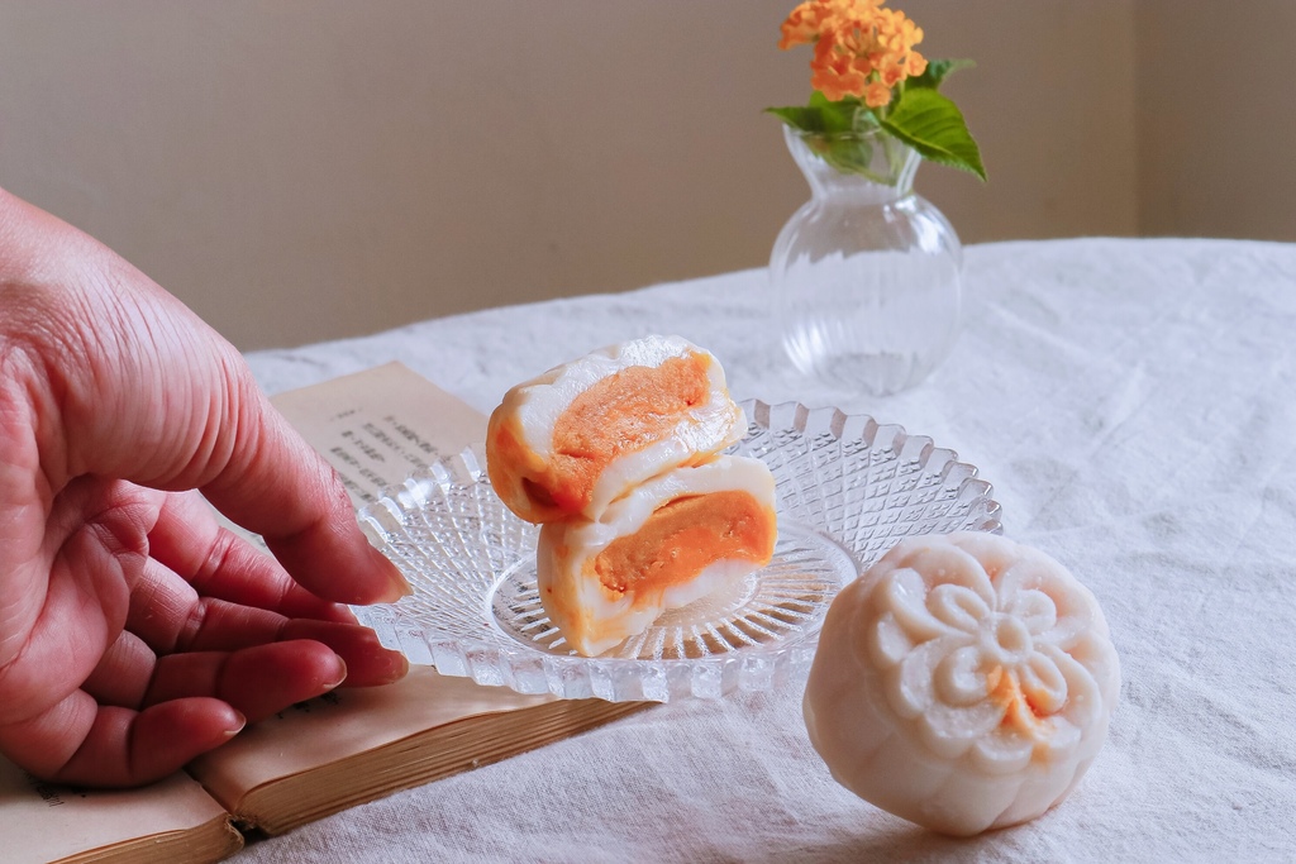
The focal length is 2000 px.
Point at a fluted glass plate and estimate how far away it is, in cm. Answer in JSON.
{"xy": [699, 639], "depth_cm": 43.2}
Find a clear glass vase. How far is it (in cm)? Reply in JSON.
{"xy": [866, 267], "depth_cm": 58.3}
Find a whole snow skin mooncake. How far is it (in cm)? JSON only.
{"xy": [962, 683], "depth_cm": 35.3}
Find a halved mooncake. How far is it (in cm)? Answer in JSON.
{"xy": [608, 426], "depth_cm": 43.1}
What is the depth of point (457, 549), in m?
0.473
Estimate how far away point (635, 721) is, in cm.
42.3
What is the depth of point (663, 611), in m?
0.445
